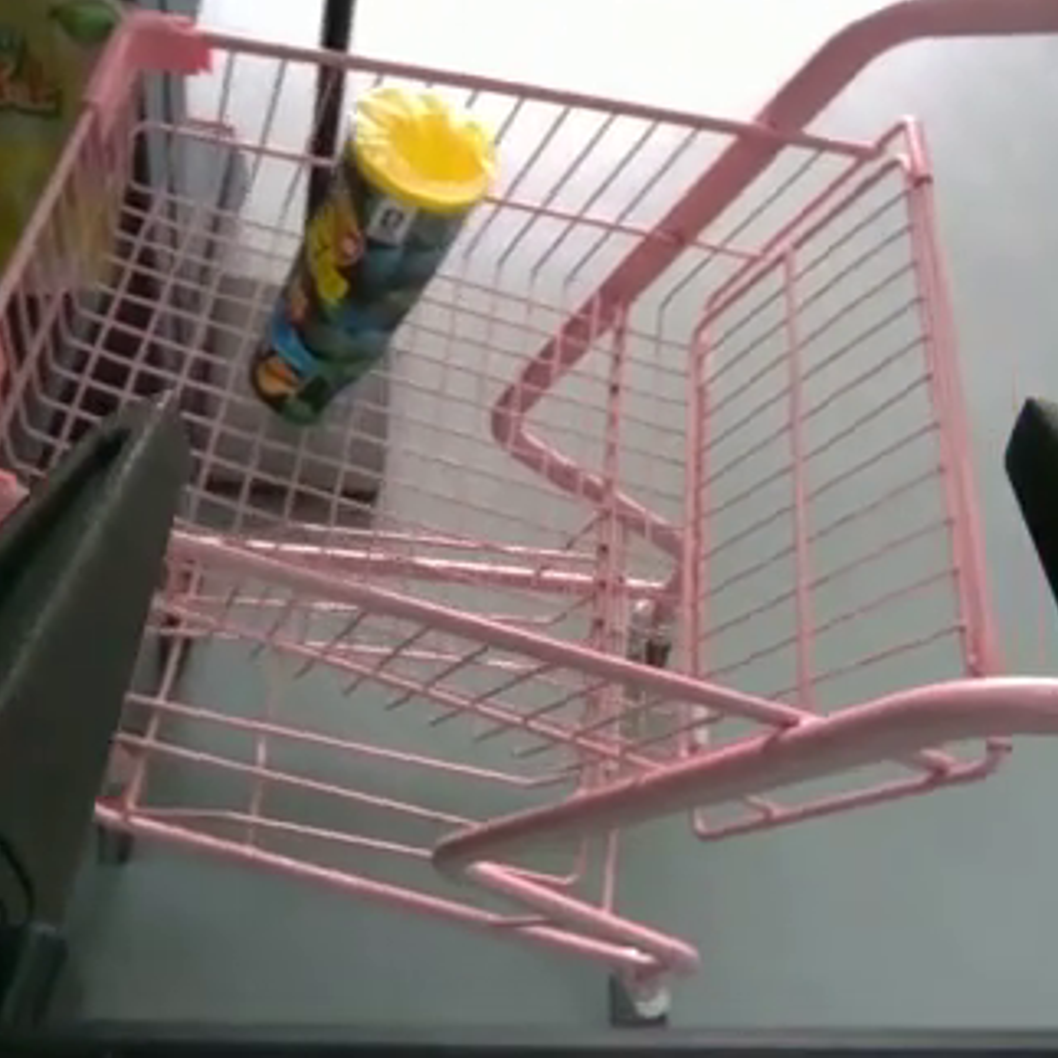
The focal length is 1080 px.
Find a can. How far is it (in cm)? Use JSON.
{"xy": [417, 155], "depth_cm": 46.6}
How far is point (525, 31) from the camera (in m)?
1.91
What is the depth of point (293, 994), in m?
1.00
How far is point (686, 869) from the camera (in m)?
1.18
